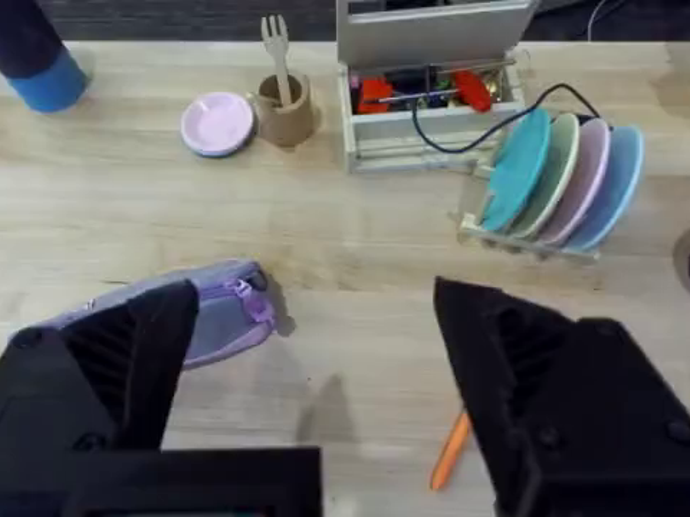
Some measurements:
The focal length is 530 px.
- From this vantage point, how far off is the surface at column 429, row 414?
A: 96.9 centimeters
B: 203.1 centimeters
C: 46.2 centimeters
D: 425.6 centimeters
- C
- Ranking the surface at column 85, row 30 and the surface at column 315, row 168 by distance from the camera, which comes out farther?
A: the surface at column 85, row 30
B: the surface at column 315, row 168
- A
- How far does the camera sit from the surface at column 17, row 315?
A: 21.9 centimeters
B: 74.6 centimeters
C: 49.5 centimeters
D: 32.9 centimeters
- C
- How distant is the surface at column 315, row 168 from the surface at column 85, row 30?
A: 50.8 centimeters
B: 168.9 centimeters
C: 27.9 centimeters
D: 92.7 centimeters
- B
